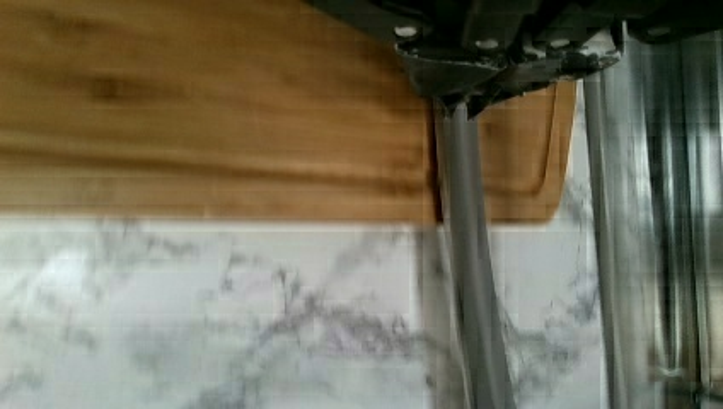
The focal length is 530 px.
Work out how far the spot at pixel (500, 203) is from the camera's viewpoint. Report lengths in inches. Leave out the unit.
9.7
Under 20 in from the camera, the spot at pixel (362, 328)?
yes
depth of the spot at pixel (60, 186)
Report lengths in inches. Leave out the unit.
5.9
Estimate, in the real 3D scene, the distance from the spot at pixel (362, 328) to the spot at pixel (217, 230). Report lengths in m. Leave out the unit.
0.075
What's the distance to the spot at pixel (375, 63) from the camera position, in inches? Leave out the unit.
8.2
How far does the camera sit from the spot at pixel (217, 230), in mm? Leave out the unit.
190
